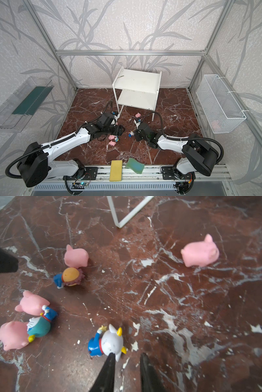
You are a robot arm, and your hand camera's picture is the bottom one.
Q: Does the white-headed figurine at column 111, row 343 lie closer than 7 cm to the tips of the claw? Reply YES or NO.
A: YES
